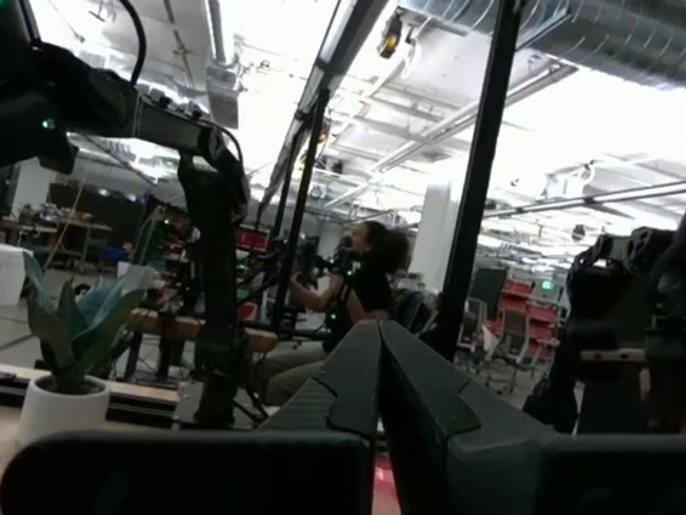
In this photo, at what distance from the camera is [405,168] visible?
481.2 centimetres

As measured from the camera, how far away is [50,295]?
0.581m

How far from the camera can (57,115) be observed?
0.354 m

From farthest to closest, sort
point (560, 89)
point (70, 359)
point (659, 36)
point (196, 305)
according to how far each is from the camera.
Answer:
point (560, 89), point (659, 36), point (196, 305), point (70, 359)

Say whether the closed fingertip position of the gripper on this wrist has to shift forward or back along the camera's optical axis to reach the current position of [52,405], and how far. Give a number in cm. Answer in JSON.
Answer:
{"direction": "forward", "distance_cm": 44.6}

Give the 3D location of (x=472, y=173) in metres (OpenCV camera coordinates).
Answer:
(0.215, -0.139, 0.774)

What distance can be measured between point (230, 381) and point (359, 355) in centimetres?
69.0

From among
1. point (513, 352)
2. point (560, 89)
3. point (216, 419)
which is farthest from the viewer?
point (513, 352)

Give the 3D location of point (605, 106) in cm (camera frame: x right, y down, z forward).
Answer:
(186.0, -106.9, 327.7)

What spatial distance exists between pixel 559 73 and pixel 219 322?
306.6 centimetres

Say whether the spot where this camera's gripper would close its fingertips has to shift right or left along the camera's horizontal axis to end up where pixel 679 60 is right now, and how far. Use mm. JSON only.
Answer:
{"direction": "right", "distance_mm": 1617}

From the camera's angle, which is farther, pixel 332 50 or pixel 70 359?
pixel 332 50

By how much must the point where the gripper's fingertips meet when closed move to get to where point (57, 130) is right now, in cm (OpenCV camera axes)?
(-23.2, -11.8, 24.7)

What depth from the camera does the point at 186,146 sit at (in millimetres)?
535

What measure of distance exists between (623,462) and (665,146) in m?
4.380

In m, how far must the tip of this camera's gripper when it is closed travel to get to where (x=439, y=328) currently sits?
0.693

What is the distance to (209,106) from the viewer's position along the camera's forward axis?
4.586 meters

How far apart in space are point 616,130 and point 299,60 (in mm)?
2541

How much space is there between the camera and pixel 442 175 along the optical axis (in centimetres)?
443.4

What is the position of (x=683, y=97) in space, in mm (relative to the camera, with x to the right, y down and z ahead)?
(1819, -850, 2462)

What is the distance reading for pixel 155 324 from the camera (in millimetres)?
1593

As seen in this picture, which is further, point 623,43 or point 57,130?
point 623,43

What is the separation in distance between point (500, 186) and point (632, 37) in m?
2.586

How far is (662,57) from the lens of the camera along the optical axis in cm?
223.1

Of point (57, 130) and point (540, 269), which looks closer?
point (57, 130)

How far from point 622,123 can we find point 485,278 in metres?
1.654

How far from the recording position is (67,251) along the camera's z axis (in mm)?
4370
